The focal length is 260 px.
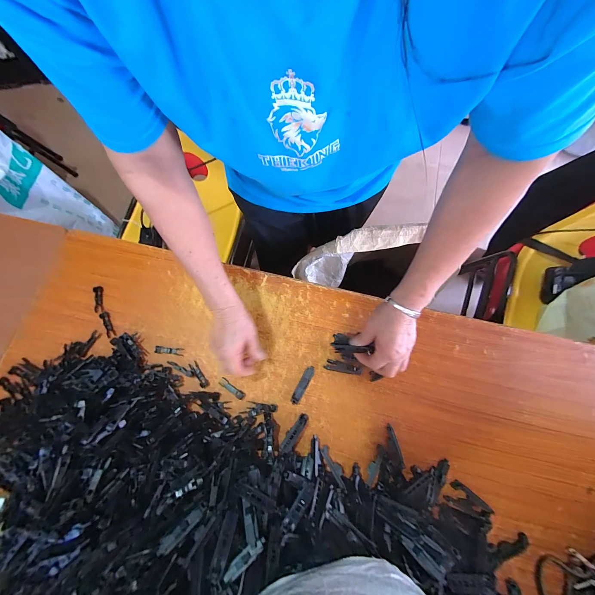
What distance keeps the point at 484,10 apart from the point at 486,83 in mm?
43

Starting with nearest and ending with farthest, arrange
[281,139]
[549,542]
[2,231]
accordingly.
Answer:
[281,139] → [549,542] → [2,231]

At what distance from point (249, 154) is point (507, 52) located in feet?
0.718

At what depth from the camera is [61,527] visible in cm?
34.2

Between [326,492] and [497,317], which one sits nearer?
[326,492]

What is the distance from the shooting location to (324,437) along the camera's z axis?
0.481m

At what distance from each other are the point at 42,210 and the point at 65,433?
2.868 ft

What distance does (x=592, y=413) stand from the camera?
49.6 centimetres

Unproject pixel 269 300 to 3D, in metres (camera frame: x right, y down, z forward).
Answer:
(-0.058, 0.007, 0.545)

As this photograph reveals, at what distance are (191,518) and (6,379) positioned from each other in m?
0.439

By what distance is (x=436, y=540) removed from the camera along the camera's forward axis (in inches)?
15.68

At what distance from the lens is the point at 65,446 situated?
1.249 feet

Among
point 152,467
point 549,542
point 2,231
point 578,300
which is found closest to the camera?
point 152,467

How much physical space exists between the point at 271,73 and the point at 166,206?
0.725ft

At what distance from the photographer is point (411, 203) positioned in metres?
1.314

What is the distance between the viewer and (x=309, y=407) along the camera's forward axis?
1.619ft

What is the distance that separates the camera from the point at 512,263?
0.788 meters

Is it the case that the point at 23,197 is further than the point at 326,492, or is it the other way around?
the point at 23,197

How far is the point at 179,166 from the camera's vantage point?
342 mm

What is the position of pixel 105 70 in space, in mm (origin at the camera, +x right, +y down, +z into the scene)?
(-152, -180, 205)

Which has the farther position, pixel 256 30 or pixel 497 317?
pixel 497 317

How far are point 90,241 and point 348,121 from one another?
1.972 ft

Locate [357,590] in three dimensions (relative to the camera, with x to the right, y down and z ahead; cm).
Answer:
(6.7, 32.6, 28.8)
